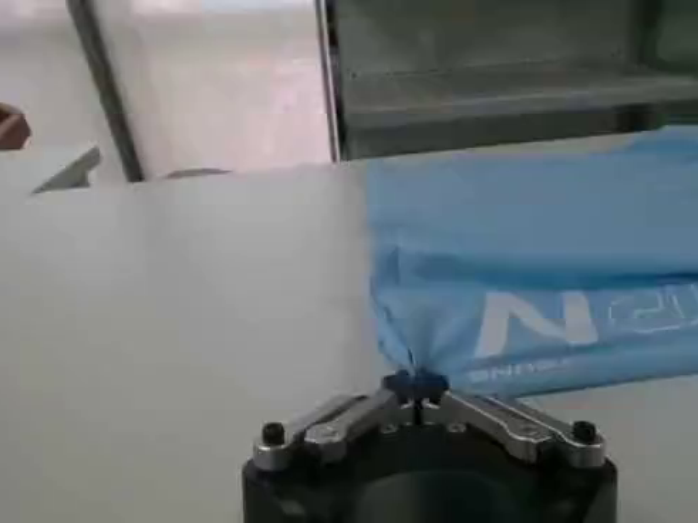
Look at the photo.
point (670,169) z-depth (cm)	44.0
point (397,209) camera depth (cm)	40.9
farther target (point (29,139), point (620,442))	point (29,139)
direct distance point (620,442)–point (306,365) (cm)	15.1
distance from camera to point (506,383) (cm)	22.3
